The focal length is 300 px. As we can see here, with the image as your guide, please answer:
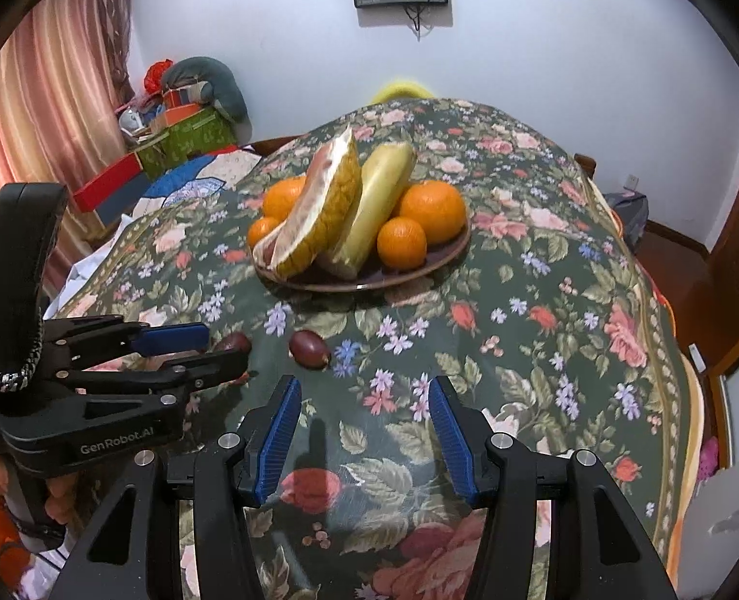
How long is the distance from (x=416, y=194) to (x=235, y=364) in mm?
170

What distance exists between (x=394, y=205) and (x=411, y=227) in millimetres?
31

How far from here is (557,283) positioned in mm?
215

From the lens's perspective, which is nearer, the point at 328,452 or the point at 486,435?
the point at 486,435

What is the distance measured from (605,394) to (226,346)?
257 millimetres

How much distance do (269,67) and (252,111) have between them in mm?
297

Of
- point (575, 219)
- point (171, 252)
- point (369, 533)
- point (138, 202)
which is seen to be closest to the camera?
point (369, 533)

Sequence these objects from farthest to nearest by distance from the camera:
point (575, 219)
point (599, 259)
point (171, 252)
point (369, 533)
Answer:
point (575, 219) → point (171, 252) → point (599, 259) → point (369, 533)

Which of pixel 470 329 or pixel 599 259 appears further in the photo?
pixel 599 259

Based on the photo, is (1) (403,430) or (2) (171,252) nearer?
(1) (403,430)

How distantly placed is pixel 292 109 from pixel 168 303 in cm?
152.0

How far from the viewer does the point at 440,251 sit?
22.0cm

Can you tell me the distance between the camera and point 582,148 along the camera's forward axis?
1056 millimetres

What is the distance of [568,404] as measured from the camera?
14.7 centimetres

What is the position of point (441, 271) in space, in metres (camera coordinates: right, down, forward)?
(0.053, -0.021, 0.216)

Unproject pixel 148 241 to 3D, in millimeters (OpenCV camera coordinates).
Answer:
(-263, -74, 282)

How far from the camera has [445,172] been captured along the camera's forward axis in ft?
1.245

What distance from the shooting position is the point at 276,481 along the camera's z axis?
2.92 inches

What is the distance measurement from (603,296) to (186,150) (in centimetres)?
166.6

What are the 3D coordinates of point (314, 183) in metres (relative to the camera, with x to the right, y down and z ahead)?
(-0.035, -0.075, 0.181)

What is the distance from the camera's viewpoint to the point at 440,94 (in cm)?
111.4

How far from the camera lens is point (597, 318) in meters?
0.191

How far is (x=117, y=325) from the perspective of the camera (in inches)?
5.36
